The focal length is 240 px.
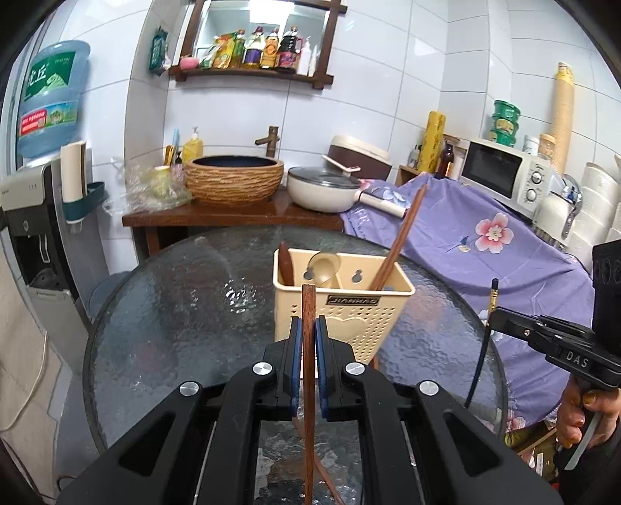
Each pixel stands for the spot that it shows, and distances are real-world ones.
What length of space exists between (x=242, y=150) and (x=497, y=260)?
1.183 meters

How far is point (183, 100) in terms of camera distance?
0.819 m

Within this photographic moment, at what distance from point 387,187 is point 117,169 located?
3.332 ft

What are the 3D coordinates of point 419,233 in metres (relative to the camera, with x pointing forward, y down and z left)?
(0.794, -0.100, -0.396)

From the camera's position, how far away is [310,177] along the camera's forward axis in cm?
78.3

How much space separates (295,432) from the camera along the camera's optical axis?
0.225 metres

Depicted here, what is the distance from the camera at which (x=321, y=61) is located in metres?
0.840

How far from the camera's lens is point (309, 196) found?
0.801 meters

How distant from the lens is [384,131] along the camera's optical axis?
1130mm

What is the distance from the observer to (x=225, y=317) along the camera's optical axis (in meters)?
0.367

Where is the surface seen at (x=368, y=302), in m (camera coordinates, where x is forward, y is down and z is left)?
(0.225, 0.041, -0.057)

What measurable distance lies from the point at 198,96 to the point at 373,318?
118.5cm

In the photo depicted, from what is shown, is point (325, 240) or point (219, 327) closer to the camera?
point (219, 327)

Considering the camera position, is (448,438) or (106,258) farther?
(106,258)

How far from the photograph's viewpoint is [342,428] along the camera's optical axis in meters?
0.235

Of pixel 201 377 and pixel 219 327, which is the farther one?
pixel 219 327

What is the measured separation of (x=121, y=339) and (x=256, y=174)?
2.041ft

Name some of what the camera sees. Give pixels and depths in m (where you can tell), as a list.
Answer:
- cream perforated plastic utensil caddy (361, 315): 0.235 m
- round glass table (175, 311)
- brown wooden chopstick (309, 311): 0.119 m
